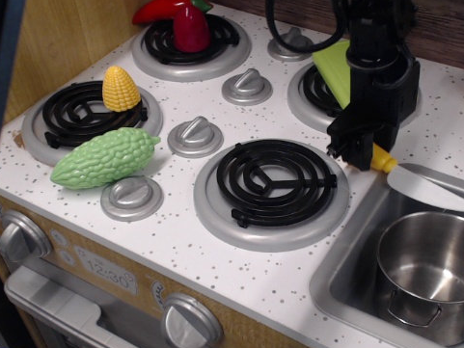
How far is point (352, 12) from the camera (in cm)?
42.1
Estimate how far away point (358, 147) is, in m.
0.482
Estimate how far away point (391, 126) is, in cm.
51.1
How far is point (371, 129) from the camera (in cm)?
53.2
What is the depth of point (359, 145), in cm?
48.0
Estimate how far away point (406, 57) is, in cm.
43.8
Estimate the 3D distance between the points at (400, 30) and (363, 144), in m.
0.098
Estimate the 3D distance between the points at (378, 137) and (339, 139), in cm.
7.8
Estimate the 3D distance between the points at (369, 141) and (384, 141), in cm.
5.0
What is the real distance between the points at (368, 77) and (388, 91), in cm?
1.8
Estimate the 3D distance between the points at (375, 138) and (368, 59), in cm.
11.1
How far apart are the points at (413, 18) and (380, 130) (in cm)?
11.5
